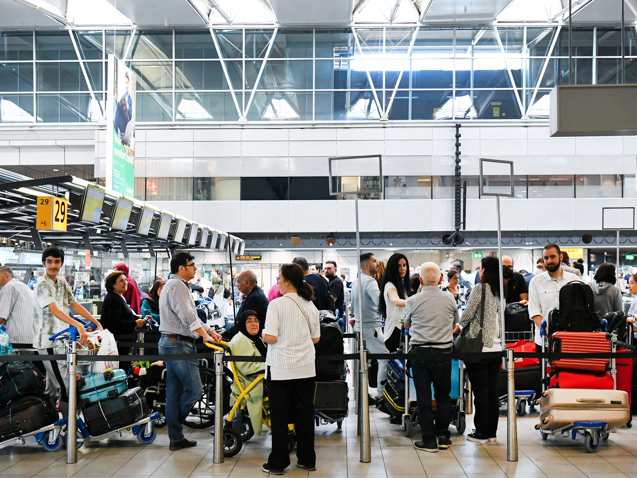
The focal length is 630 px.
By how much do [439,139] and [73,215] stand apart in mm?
16900

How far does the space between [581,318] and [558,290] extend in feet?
3.16

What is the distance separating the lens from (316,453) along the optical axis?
5626 mm

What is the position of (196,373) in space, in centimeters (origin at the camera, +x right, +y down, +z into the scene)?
(-111, 123, 575)

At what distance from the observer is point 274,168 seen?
23.3 meters

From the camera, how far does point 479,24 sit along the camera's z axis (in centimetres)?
2361

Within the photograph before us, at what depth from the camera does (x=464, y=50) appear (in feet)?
77.3

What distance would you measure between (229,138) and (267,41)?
401cm

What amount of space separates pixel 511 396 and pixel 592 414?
83 centimetres

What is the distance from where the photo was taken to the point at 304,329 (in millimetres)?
5041

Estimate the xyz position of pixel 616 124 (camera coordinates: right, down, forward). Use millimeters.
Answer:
(3054, -1169, 6398)

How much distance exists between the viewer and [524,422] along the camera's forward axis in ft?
22.3

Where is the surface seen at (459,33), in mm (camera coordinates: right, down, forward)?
(5301, -7724, 23639)

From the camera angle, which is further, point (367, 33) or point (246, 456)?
point (367, 33)

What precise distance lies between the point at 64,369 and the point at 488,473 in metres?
3.86

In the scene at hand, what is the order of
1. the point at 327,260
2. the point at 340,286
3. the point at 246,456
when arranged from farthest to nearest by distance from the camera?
the point at 327,260 → the point at 340,286 → the point at 246,456

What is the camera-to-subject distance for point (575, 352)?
599 cm

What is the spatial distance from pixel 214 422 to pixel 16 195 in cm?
343

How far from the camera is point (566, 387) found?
235 inches

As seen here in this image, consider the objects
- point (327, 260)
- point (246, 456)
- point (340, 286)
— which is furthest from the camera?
point (327, 260)

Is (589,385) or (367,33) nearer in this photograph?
(589,385)

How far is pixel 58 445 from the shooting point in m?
5.72
